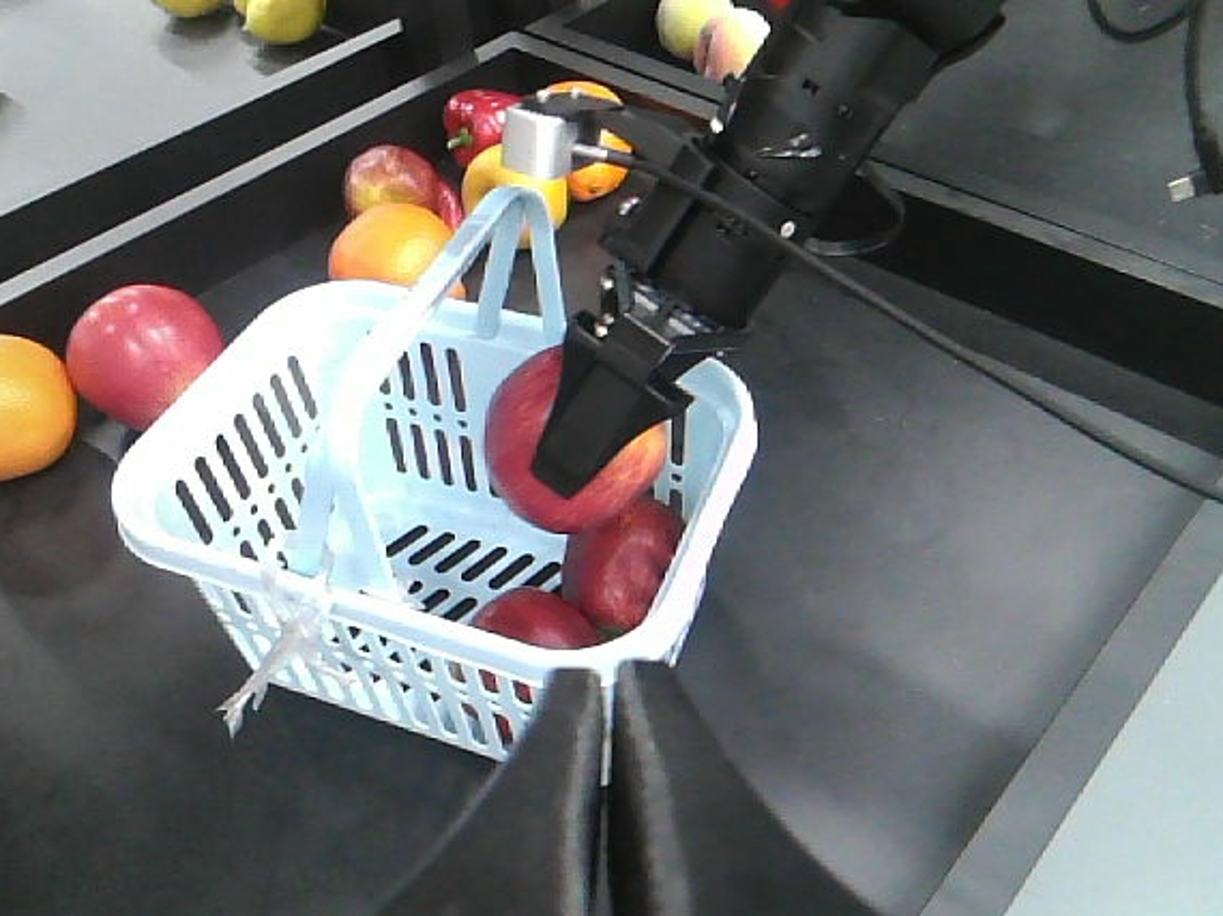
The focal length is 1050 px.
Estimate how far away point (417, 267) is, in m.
0.73
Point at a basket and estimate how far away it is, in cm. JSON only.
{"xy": [310, 483], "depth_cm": 39.8}
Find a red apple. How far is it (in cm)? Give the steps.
Location: (146, 337)
Edge pixels: (86, 399), (189, 296)
Size in pixels = sqrt((189 - 86)**2 + (399 - 296)**2) = 146 px
Real size ~ 9.2 cm
Depth = focal length * real size / size in pixels = 1050 * 9.2 / 146 = 66.2 cm
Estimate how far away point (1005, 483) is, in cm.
65.9
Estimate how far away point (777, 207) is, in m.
0.38
